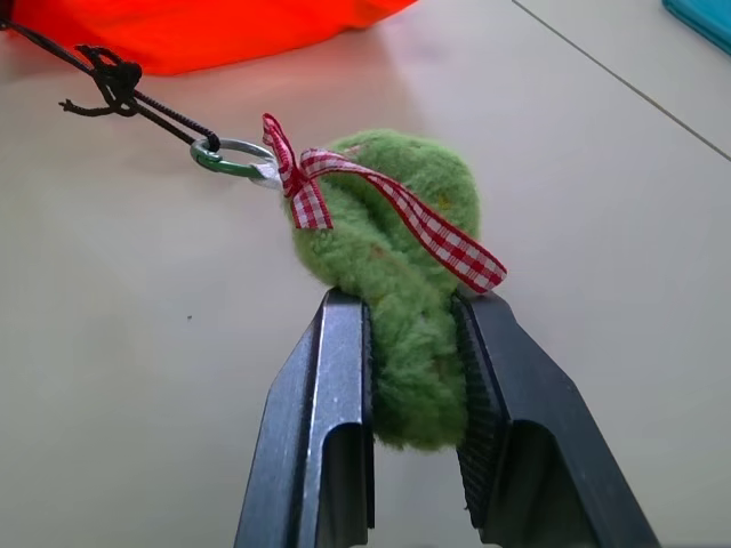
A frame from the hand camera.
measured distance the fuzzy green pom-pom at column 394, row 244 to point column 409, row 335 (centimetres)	2.0
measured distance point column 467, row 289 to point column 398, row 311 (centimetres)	1.5
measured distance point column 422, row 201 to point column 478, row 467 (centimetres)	4.8
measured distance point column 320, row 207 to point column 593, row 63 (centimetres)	24.5
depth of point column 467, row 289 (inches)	3.3
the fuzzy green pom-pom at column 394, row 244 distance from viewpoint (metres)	0.087
